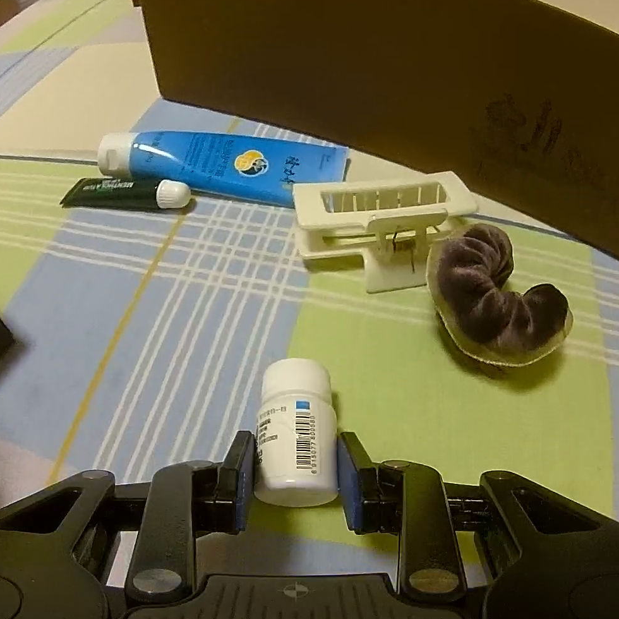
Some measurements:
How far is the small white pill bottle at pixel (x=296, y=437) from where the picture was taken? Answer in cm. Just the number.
13.1
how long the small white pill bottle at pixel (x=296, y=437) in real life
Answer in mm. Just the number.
46
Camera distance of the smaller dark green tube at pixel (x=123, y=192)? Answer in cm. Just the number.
24.0
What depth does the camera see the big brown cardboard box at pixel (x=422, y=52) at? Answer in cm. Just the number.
19.0
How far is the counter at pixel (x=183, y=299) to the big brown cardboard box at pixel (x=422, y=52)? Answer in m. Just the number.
0.163
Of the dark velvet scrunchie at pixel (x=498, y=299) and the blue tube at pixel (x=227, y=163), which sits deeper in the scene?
blue tube
